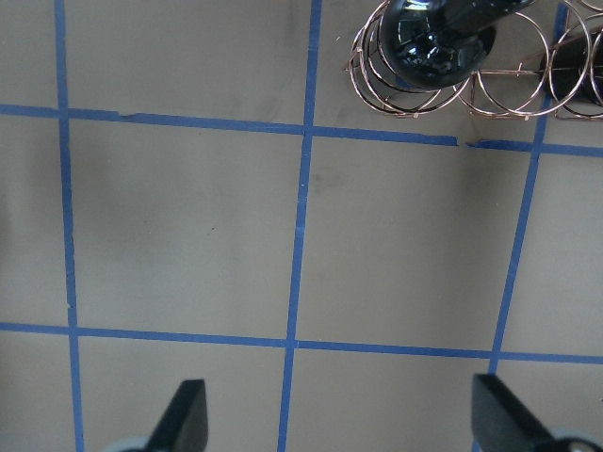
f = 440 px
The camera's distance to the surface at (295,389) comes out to 0.510 meters.
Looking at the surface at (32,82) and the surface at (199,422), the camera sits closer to the surface at (199,422).
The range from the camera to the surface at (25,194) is 0.449 meters.
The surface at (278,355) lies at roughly 0.499 meters from the camera.
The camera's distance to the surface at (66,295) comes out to 0.476 meters.
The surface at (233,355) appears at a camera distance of 0.498 meters.
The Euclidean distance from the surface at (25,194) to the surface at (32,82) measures 0.113 meters.
